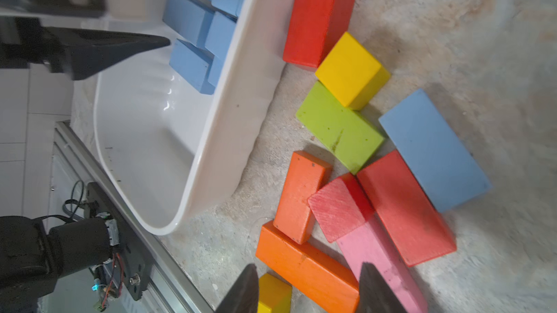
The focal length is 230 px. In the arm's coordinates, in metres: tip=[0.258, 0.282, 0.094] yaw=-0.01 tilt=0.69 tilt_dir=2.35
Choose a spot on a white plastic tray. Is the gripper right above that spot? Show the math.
White plastic tray: pixel (175, 138)
Spot straight below the gripper: (353, 232)
Offset right in the image ≈ -0.223 m
Offset up in the image ≈ 0.053 m
Image right, in the arm's axes = (cos(yaw), sin(yaw)) = (cos(-0.01), sin(-0.01)) = (1.000, -0.010)
Image up, in the arm's axes = (-sin(yaw), cos(yaw)) = (0.010, 1.000)
Move = offset right × image right + offset up × image up = -0.223 × (1.000, -0.010) + 0.053 × (0.010, 1.000) = (-0.222, 0.055) m
Target = tip + move = (0.258, 0.282) + (-0.222, 0.055) = (0.036, 0.337) m
Distance to move = √((-0.222)² + 0.055²) = 0.229 m
Lined up (within 0.02 m)? 0.229 ≥ 0.02, so no
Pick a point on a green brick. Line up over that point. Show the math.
Green brick: pixel (345, 132)
Spot straight below the gripper: (353, 232)
Offset right in the image ≈ -0.012 m
Offset up in the image ≈ 0.057 m
Image right, in the arm's axes = (cos(yaw), sin(yaw)) = (cos(-0.01), sin(-0.01)) = (1.000, -0.010)
Image up, in the arm's axes = (-sin(yaw), cos(yaw)) = (0.010, 1.000)
Move = offset right × image right + offset up × image up = -0.012 × (1.000, -0.010) + 0.057 × (0.010, 1.000) = (-0.011, 0.057) m
Target = tip + move = (0.258, 0.282) + (-0.011, 0.057) = (0.247, 0.339) m
Distance to move = √((-0.011)² + 0.057²) = 0.058 m
Already lined up (within 0.02 m)? 0.058 ≥ 0.02, so no
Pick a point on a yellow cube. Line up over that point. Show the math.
Yellow cube: pixel (351, 73)
Spot straight below the gripper: (353, 232)
Offset right in the image ≈ -0.001 m
Offset up in the image ≈ 0.088 m
Image right, in the arm's axes = (cos(yaw), sin(yaw)) = (cos(-0.01), sin(-0.01)) = (1.000, -0.010)
Image up, in the arm's axes = (-sin(yaw), cos(yaw)) = (0.010, 1.000)
Move = offset right × image right + offset up × image up = -0.001 × (1.000, -0.010) + 0.088 × (0.010, 1.000) = (0.000, 0.088) m
Target = tip + move = (0.258, 0.282) + (0.000, 0.088) = (0.258, 0.370) m
Distance to move = √(0.000² + 0.088²) = 0.088 m
Already lined up (within 0.02 m)? 0.088 ≥ 0.02, so no
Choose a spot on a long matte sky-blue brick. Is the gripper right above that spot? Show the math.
Long matte sky-blue brick: pixel (450, 177)
Spot straight below the gripper: (353, 232)
Offset right in the image ≈ 0.050 m
Offset up in the image ≈ 0.033 m
Image right, in the arm's axes = (cos(yaw), sin(yaw)) = (cos(-0.01), sin(-0.01)) = (1.000, -0.010)
Image up, in the arm's axes = (-sin(yaw), cos(yaw)) = (0.010, 1.000)
Move = offset right × image right + offset up × image up = 0.050 × (1.000, -0.010) + 0.033 × (0.010, 1.000) = (0.050, 0.033) m
Target = tip + move = (0.258, 0.282) + (0.050, 0.033) = (0.308, 0.315) m
Distance to move = √(0.050² + 0.033²) = 0.060 m
Lined up (within 0.02 m)? 0.060 ≥ 0.02, so no
